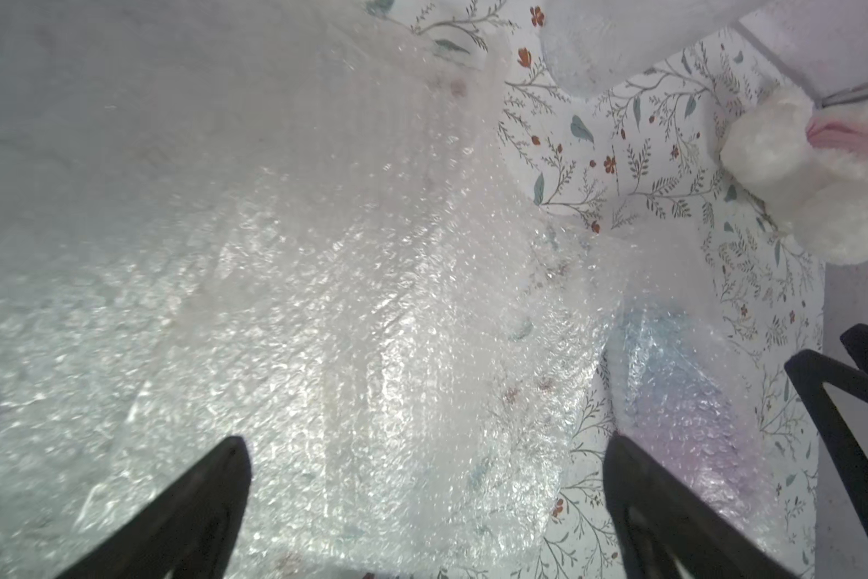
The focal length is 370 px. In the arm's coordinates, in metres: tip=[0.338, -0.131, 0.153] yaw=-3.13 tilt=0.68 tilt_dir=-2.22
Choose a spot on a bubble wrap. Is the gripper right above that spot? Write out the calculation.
Bubble wrap: at (246, 242)
Where the gripper would land: (325, 347)
Gap right in the picture ~ -0.044 m
Gap up in the picture ~ 0.058 m
Picture right, in the arm's axes = (cos(yaw), sin(yaw)) = (cos(-3.13), sin(-3.13)) = (-1.000, -0.012)
Picture up, in the arm's axes = (-sin(yaw), cos(yaw)) = (0.012, -1.000)
Move = gap right * picture right + gap up * picture up = -0.044 * (-1.000, -0.012) + 0.058 * (0.012, -1.000) = (0.045, -0.057) m
Target = tip + move = (0.338, -0.131) + (0.045, -0.057) = (0.383, -0.188) m
Length of the move = sqrt(0.045**2 + (-0.057)**2) = 0.073 m
Lined up (within 0.02 m)? 0.073 >= 0.02, so no
